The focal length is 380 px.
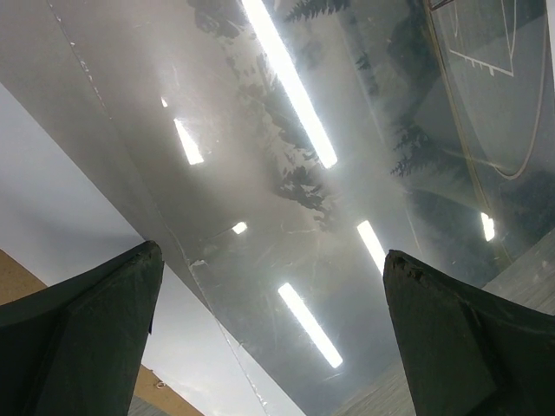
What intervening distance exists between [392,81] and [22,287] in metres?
0.173

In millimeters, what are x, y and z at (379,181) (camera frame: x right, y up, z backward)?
(51, 13, -188)

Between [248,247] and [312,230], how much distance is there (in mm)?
33

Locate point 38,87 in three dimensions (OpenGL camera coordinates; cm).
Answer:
(-7.6, 3.8, -11.8)

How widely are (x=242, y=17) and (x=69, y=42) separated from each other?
0.058m

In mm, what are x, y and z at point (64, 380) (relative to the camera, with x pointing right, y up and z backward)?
(-47, -38, -82)

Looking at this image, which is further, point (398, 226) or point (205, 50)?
point (398, 226)

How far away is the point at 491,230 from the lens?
0.241 meters

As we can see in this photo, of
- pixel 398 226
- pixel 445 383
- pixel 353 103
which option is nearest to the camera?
pixel 445 383

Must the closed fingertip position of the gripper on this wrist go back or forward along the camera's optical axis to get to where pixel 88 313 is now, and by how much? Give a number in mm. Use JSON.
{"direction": "back", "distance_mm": 58}

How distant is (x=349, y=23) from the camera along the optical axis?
151 mm

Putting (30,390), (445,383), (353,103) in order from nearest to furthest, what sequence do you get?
(30,390)
(445,383)
(353,103)

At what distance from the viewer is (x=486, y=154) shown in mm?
213

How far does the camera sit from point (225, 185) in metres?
0.155

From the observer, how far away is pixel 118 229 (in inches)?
5.67

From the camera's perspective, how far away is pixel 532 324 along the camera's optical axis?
0.071m

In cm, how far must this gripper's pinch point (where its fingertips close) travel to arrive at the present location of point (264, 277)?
3.5

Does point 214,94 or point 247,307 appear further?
point 247,307

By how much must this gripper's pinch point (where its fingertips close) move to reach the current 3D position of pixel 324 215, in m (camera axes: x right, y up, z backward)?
(0.025, 0.015, -0.032)

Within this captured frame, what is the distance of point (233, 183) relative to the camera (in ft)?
0.512

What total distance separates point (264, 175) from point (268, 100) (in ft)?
0.102

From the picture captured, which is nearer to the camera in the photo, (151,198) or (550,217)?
(151,198)

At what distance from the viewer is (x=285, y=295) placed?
0.622ft

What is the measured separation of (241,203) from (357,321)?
0.110 metres

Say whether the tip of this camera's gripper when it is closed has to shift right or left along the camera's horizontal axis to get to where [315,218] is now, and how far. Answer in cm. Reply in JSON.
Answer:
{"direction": "right", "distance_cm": 2.1}

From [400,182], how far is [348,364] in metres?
0.118

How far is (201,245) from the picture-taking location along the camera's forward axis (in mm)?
161
